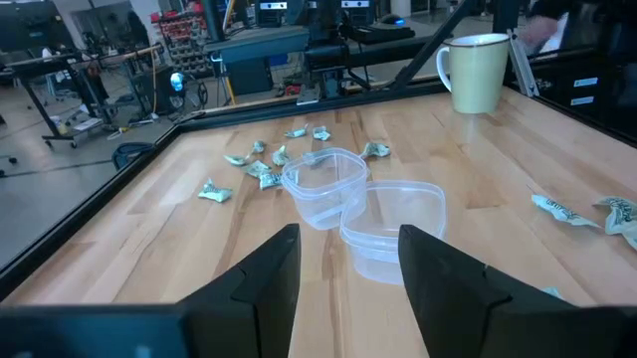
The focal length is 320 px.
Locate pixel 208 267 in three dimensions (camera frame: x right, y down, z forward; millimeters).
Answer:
(-95, 72, 271)

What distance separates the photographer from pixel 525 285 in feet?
0.21

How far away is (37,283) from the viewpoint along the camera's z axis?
0.29m

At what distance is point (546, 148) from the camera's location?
320 mm

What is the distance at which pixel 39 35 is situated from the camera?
299.1 centimetres

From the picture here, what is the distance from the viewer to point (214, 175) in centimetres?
39.4

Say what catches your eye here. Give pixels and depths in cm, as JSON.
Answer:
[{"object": "yellowish-white mug", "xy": [476, 73], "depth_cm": 43.4}]

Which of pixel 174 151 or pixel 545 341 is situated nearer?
pixel 545 341

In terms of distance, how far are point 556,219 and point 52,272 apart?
0.44m

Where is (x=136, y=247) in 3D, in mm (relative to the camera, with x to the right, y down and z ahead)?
(-178, 63, 309)

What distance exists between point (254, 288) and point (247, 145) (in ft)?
1.30

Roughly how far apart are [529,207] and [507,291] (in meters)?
0.24

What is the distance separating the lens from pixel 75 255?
31.6cm

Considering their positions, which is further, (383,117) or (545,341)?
(383,117)

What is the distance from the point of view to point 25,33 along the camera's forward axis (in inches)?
116.61

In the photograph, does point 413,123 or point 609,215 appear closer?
point 609,215

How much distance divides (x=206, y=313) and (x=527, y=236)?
26.1 centimetres

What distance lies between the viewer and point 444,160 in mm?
335
